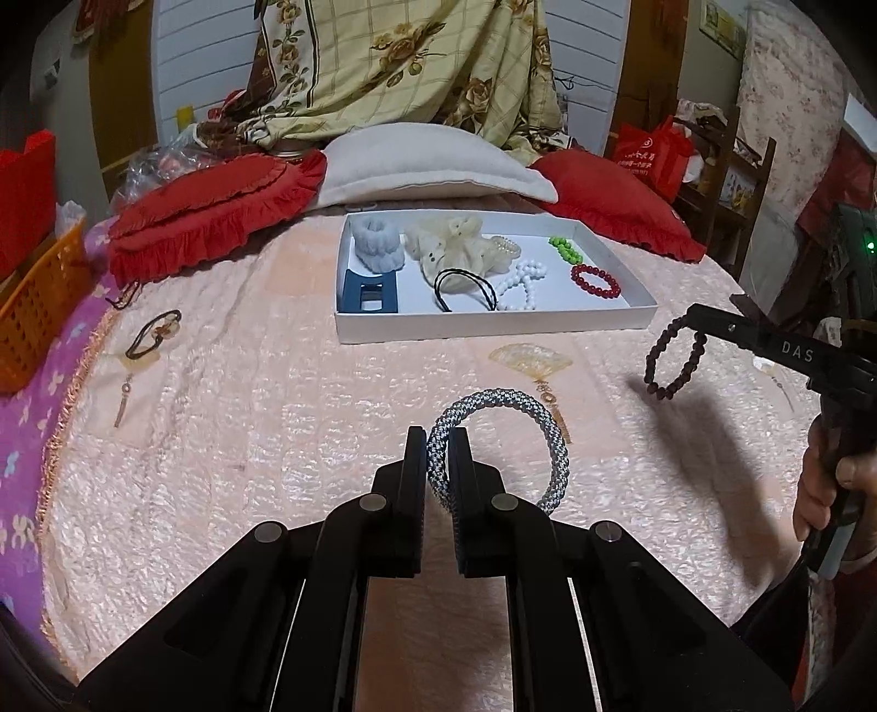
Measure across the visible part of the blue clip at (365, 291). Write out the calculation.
Real size ~ 4.8 cm
Edges: (342, 291), (397, 292)
Size in pixels = sqrt((397 - 342)**2 + (292 - 291)**2) = 55 px
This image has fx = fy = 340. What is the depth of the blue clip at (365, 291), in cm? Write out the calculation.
Depth = focal length * real size / size in pixels = 340 * 4.8 / 55 = 29.7 cm
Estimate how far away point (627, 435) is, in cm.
23.5
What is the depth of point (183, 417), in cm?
21.4
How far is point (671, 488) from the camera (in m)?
0.201
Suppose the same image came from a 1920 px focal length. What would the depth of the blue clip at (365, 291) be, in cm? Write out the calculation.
Depth = focal length * real size / size in pixels = 1920 * 4.8 / 55 = 167.6 cm
